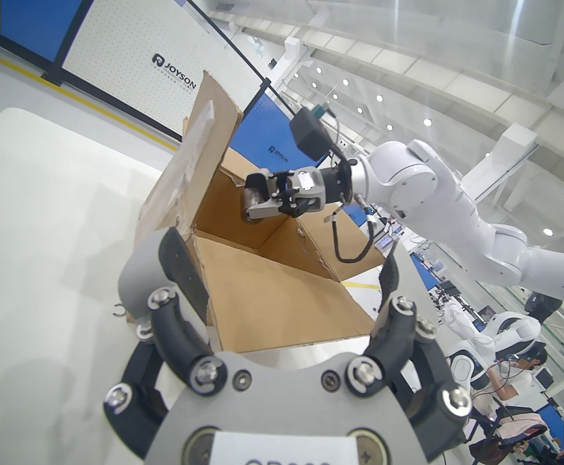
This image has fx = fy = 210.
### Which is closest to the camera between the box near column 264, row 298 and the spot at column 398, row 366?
spot at column 398, row 366

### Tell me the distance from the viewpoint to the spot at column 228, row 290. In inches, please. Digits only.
6.8

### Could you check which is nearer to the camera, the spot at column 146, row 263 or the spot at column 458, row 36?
spot at column 146, row 263

